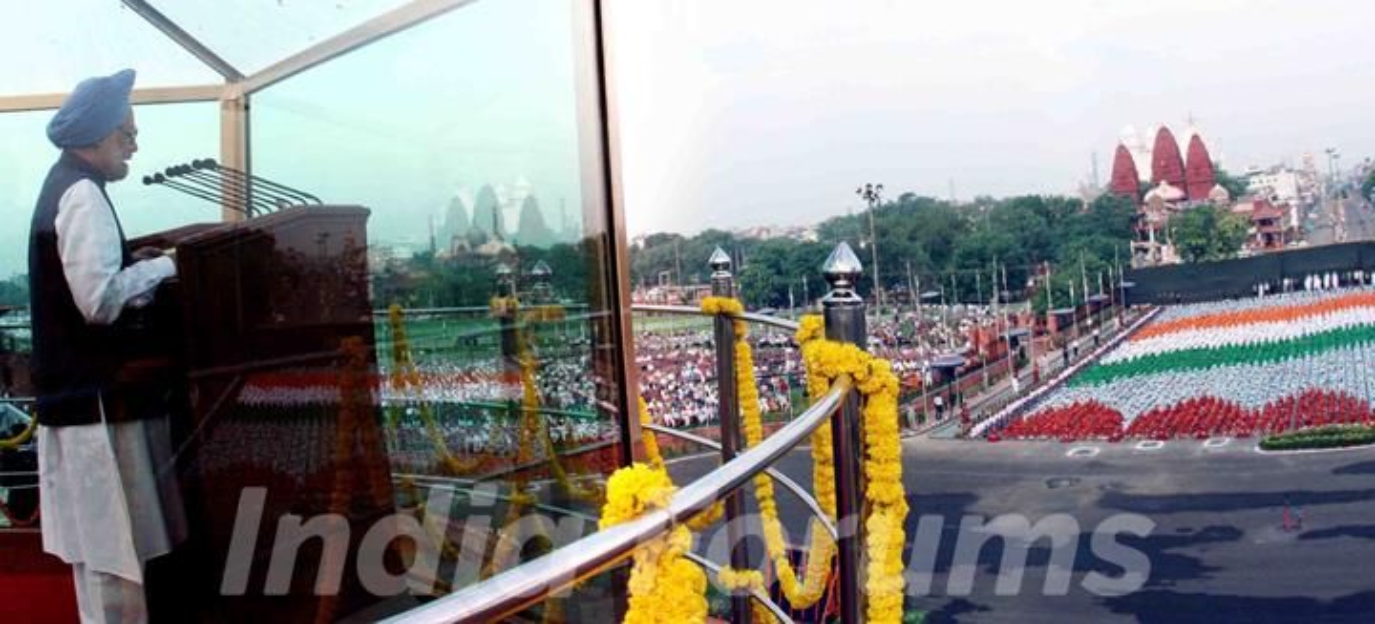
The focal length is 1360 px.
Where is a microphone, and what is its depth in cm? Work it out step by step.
Position in the image: (258, 180)
Edges: (191, 161), (323, 203)
Apparent size = sqrt((323 - 191)^2 + (203 - 161)^2) = 139 px
Actual size: about 42.0 cm
Distance from the camera = focal length * actual size / apparent size = 1360 * 42.0 / 139 = 410.9 cm
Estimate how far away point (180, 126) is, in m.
3.988
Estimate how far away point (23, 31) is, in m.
3.902
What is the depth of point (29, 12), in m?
3.899
